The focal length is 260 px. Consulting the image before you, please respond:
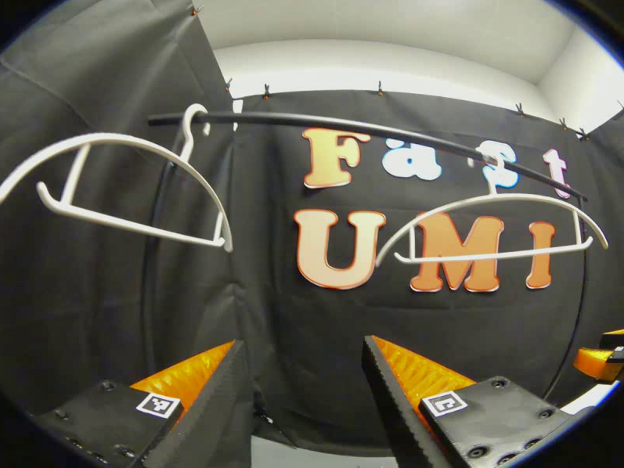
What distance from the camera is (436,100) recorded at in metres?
0.976

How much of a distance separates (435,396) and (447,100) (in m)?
1.385

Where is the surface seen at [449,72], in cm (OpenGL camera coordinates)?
(129.8, 167.4, -157.8)

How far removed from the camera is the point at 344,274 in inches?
32.81

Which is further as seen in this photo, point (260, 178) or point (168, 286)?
point (260, 178)

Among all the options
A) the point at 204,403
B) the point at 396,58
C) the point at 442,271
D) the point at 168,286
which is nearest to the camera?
the point at 204,403

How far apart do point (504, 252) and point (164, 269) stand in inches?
44.03

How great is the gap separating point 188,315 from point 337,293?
1.660ft

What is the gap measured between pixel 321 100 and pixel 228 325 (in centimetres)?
121.0

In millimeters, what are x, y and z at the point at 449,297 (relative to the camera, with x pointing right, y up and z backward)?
(472, -247, -741)

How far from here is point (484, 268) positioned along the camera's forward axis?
0.716m

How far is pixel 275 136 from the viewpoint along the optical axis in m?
1.025

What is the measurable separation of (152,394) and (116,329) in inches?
18.80

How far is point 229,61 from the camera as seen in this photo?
1.845 m

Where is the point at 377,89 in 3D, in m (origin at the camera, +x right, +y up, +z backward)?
(0.366, 0.884, -1.115)

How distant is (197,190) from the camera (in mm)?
758

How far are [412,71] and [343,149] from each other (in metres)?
1.609

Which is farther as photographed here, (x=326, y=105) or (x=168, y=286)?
(x=326, y=105)

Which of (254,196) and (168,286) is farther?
(254,196)

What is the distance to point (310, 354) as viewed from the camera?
2.748 ft

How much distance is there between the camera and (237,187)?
97.1 cm

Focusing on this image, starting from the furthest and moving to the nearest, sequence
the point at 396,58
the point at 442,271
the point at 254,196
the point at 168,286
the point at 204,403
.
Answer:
1. the point at 396,58
2. the point at 254,196
3. the point at 442,271
4. the point at 168,286
5. the point at 204,403

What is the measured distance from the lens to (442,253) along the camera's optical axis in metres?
0.755
